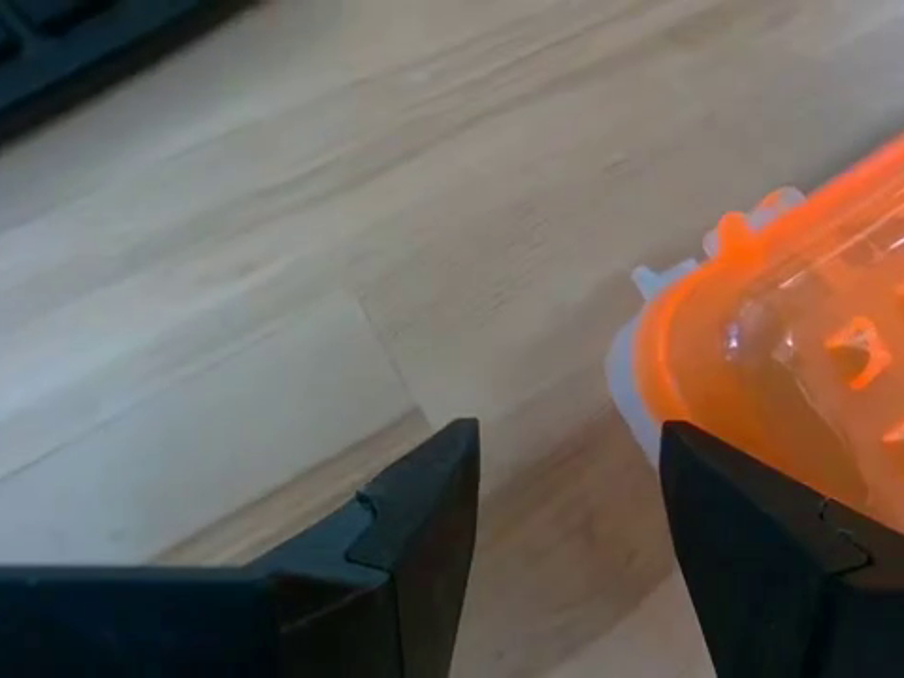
**Question:** Camera-to-black calculator @ <17, 55> range? [centimetres]
**Answer:** 12.1 centimeters

**Question:** In order to align with the black calculator @ <17, 55>, should the arm translate left or right?
**Answer:** left

**Question:** How much up-down offset separates the black calculator @ <17, 55> from the TCP's approach line in the tool frame? [centimetres]
**Answer:** up 6.8 centimeters

